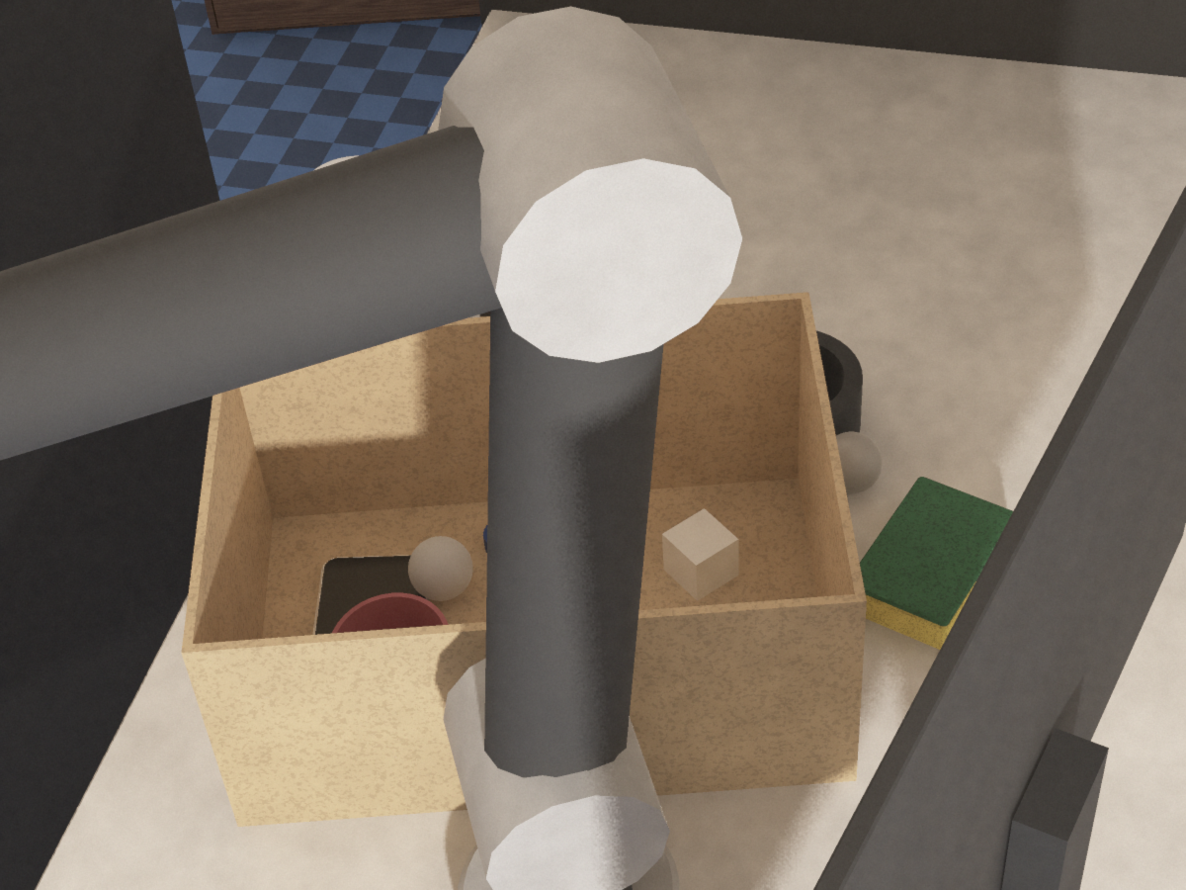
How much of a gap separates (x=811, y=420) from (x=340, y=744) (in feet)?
1.177

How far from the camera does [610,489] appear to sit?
880 mm

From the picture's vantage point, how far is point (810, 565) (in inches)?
53.34

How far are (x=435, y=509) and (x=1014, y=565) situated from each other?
2.488 ft

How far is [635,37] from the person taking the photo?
820 mm

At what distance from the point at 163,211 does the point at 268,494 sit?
0.704 meters

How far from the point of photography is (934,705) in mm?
651

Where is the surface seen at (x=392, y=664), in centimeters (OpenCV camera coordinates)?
(-11.2, 12.3, 113.3)

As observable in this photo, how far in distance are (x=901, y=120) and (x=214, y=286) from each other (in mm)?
1013

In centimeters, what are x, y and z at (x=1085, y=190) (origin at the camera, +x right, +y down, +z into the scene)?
(39.5, -20.4, 161.9)

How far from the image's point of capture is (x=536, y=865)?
40.75 inches

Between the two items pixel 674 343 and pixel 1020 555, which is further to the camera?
pixel 674 343

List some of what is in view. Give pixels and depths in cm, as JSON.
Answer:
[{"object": "ball", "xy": [859, 461], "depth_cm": 137.2}]

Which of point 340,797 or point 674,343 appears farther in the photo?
point 674,343

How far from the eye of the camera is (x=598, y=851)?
104.1 cm

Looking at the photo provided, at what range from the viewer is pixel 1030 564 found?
0.726 metres

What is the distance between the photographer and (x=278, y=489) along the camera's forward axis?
139.5 cm

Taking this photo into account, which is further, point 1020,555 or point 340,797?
point 340,797
